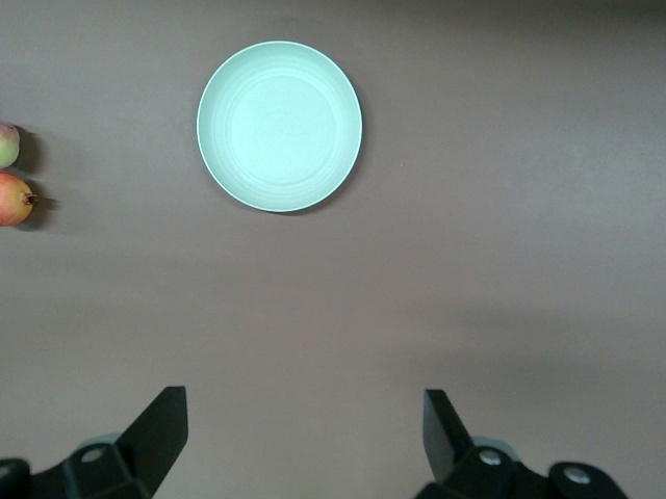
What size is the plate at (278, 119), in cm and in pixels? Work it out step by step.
Actual size ≈ 23.2 cm
Opposite edges: (279, 41), (279, 211)
Apparent size = 211 - 41 = 170 px
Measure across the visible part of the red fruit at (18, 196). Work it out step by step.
Actual size ≈ 6.4 cm
Opposite edges: (18, 178), (18, 222)
Apparent size = 222 - 178 = 44 px
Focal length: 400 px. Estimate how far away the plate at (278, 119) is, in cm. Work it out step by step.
Depth = focal length * actual size / apparent size = 400 * 23.2 / 170 = 54.6 cm
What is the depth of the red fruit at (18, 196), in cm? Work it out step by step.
Depth = focal length * actual size / apparent size = 400 * 6.4 / 44 = 58.2 cm
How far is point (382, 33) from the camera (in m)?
0.552
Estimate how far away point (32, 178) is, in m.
0.601
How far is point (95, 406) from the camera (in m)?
0.643
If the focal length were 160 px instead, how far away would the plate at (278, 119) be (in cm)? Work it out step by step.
Depth = focal length * actual size / apparent size = 160 * 23.2 / 170 = 21.8 cm
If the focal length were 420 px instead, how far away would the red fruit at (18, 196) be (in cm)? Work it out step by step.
Depth = focal length * actual size / apparent size = 420 * 6.4 / 44 = 61.1 cm
